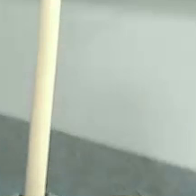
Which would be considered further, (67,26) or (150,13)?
(67,26)

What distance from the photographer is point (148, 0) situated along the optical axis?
1.561 ft

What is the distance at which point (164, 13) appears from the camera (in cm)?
47.5

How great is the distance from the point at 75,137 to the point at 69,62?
0.375ft

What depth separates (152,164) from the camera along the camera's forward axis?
0.549 meters

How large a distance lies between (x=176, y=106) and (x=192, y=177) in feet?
0.304

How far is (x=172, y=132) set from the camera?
1.794 ft

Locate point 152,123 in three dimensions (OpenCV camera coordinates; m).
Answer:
(0.073, 0.035, 0.554)

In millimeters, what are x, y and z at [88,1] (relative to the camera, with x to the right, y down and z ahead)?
(-12, -119, 512)

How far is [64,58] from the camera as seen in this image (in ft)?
1.879

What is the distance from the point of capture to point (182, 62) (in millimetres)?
494

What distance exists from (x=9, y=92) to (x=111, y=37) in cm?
22.4

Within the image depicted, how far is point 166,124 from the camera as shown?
1.787 ft

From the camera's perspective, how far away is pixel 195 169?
538 millimetres

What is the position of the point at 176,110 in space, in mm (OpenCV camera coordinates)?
(100, 16, 527)

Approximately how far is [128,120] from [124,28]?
132mm

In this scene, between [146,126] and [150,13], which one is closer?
[150,13]

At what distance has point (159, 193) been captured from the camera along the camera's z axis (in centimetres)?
50.1

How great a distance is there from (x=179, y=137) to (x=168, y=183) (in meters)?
0.066

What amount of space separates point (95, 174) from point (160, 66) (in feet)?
0.533
